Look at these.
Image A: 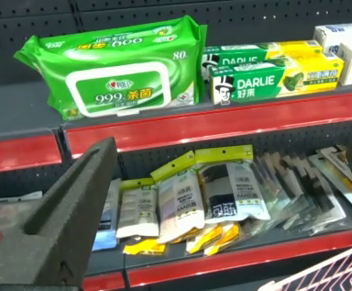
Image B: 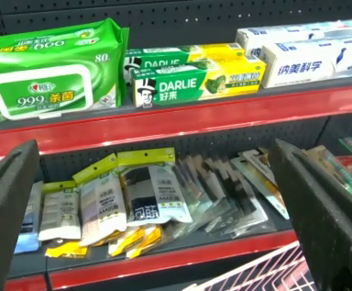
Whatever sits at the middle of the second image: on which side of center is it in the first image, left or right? right
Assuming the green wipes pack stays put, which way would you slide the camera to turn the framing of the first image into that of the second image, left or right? right
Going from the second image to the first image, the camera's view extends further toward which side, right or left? left
